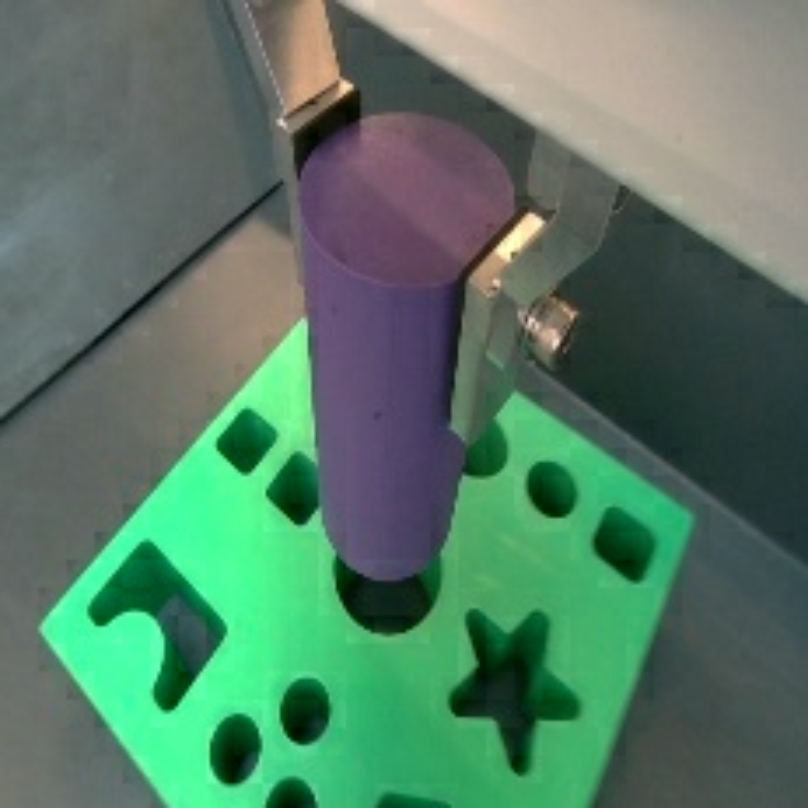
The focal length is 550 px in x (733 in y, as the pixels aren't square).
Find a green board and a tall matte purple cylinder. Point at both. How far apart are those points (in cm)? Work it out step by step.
Green board: pixel (484, 750), depth ≈ 22.3 cm
Tall matte purple cylinder: pixel (393, 211), depth ≈ 12.0 cm
Offset across the image ≈ 13.9 cm
Depth offset = 22.3 - 12.0 = 10.3 cm
Straight-line distance = √(offset across the image² + depth offset²) = √(13.9² + 10.3²) = 17.3 cm
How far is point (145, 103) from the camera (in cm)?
42.5
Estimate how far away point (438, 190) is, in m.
0.124
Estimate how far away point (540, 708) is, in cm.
25.5
